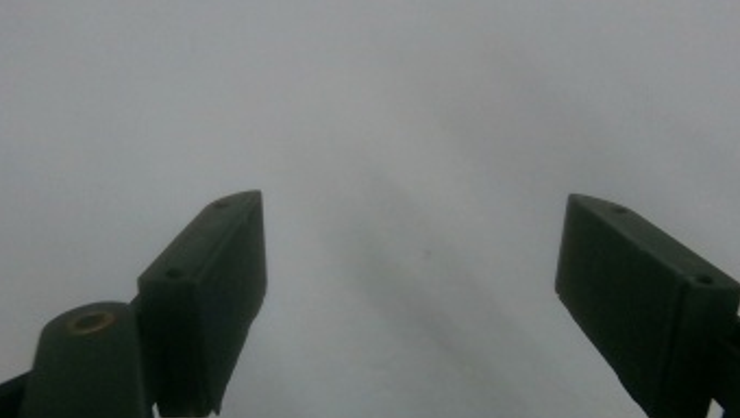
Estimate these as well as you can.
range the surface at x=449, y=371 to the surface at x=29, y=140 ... 7.1 in.
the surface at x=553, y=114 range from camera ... 7.5 in.
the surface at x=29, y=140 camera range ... 7.1 in.
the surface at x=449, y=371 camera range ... 6.4 in.
